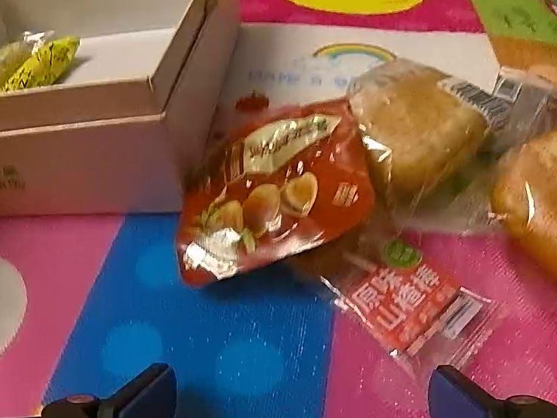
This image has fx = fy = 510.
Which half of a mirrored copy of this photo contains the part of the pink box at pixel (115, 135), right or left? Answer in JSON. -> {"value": "right"}
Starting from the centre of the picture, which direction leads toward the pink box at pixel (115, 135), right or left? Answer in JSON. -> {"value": "left"}
